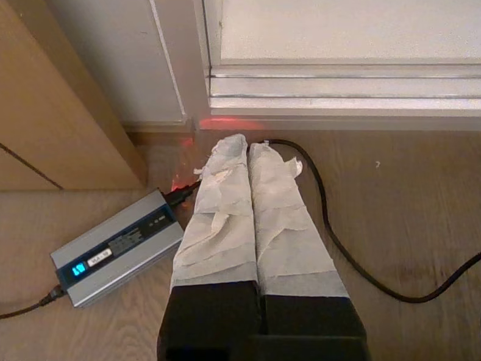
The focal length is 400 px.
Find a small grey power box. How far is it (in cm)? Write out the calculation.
Position in the image: (122, 246)
Edge pixels: (61, 284), (174, 215)
Apparent size = sqrt((174 - 61)^2 + (284 - 215)^2) = 132 px
Real size ≈ 22.0 cm
Distance = focal length * real size / apparent size = 400 * 22.0 / 132 = 66.7 cm
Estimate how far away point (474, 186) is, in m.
0.721
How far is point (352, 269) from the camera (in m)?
0.685
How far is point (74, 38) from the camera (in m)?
0.514
